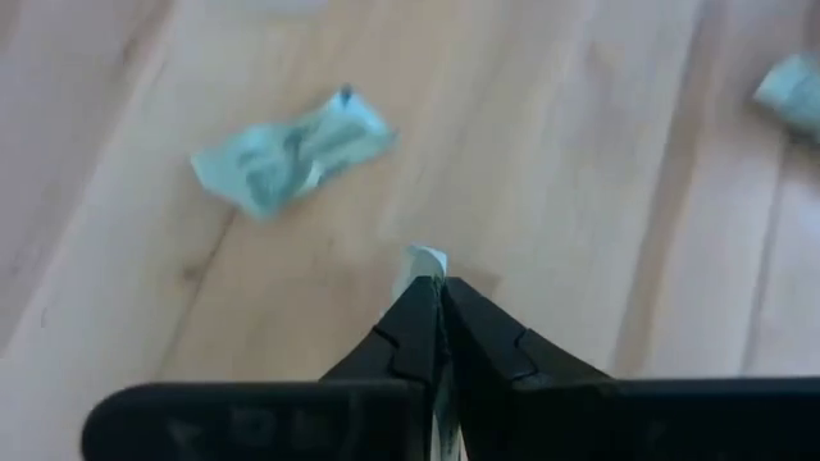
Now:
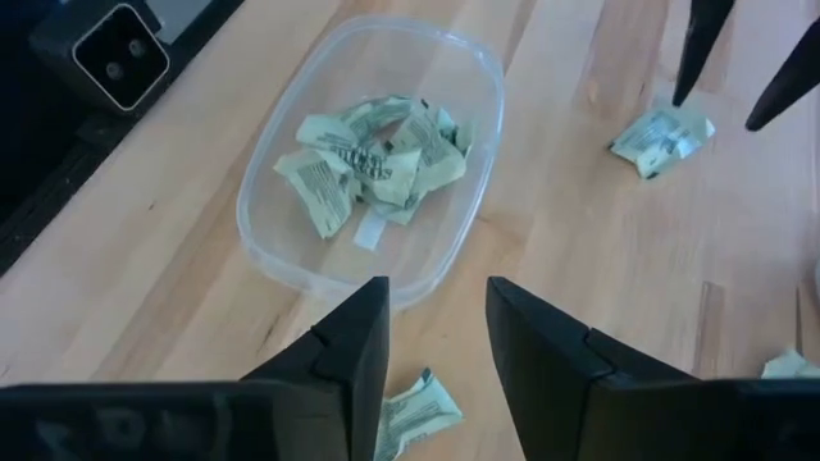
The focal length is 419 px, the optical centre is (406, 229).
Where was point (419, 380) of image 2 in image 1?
[335, 96]
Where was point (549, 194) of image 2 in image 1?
out of view
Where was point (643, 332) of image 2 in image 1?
[626, 45]
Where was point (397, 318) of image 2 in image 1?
[306, 31]
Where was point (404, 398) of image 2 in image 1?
[315, 119]
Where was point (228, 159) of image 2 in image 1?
out of view
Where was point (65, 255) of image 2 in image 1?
out of view
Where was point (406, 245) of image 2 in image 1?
out of view
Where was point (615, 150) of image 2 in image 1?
out of view
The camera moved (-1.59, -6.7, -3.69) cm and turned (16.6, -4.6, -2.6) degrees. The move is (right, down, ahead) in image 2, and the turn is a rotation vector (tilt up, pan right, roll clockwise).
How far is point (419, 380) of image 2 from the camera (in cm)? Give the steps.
In image 1: (335, 96)
Lens distortion: small
With the camera's turn undone = (335, 96) rotated by (-16.6, 4.6, 2.6) degrees = (375, 220)
Parallax in y = 220 - 380 = -160 px
Pixels from centre = 220 - 229 = -9 px
Depth = (focal length × move down - pixels from centre × move ahead) / parallax = (419 × (-6.7) - (-9) × (-3.69)) / (-160) = (-2807.3 - 33.21) / (-160) = -2840.51 / (-160) = 17.8 cm
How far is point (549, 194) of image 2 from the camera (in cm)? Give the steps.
In image 1: out of view, so can't triangulate
Depth by eye ≈ 22.6 cm
